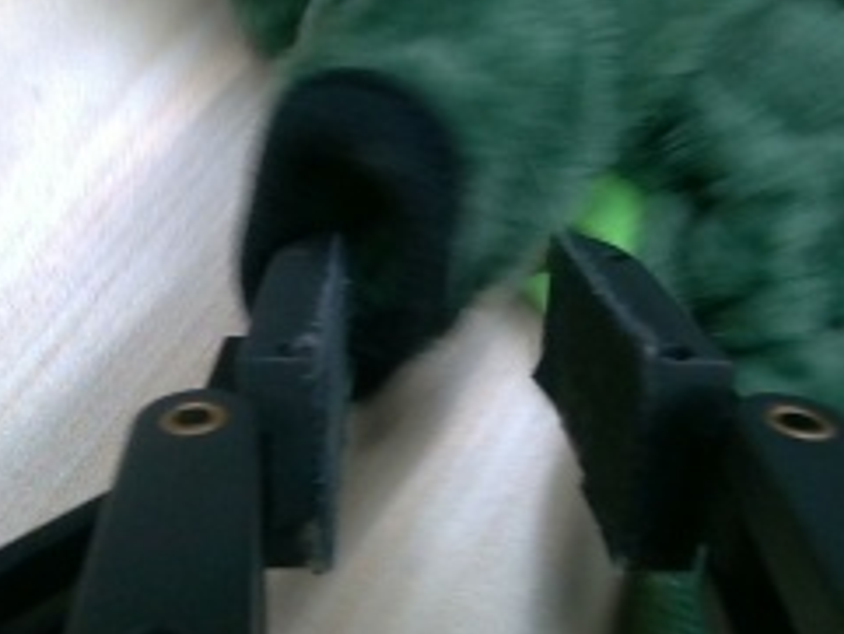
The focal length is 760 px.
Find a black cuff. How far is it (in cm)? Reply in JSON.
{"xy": [358, 180], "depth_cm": 8.6}
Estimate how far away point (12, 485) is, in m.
0.11
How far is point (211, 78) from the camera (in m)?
0.14
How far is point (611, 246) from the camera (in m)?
0.09
